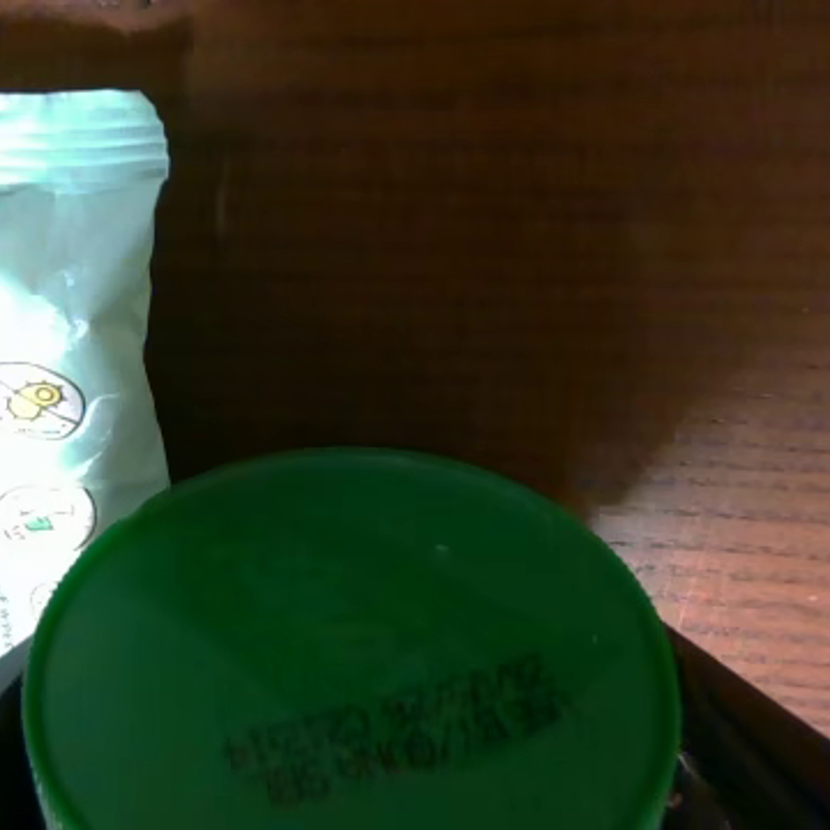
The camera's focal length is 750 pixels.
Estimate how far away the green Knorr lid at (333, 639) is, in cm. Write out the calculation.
Physical size ≈ 6.1 cm
Edges: (35, 639), (665, 639)
Size in the image = 665 - 35 = 630 px
Depth = focal length × physical size / size in the image = 750 × 6.1 / 630 = 7.3 cm
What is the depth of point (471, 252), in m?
0.092
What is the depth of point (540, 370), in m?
0.098
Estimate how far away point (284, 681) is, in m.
0.068
